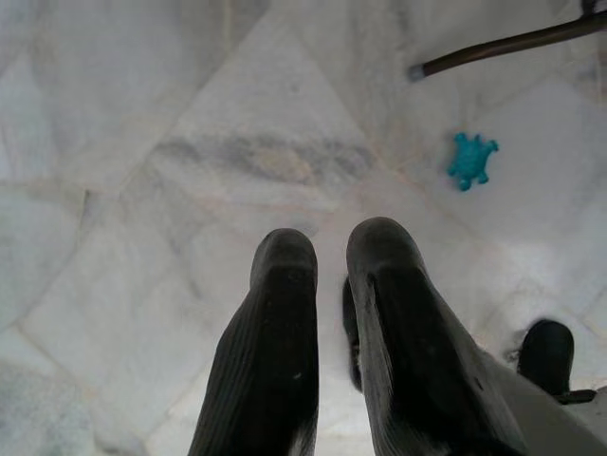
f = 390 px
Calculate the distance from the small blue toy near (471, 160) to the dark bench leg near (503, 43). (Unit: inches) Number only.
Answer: 6.7
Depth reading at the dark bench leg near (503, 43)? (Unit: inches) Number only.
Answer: 21.0
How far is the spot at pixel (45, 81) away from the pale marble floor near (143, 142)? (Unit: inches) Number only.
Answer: 9.3
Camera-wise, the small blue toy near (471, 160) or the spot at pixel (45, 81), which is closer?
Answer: small blue toy near (471, 160)
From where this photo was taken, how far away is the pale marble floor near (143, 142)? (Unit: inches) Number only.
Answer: 26.9
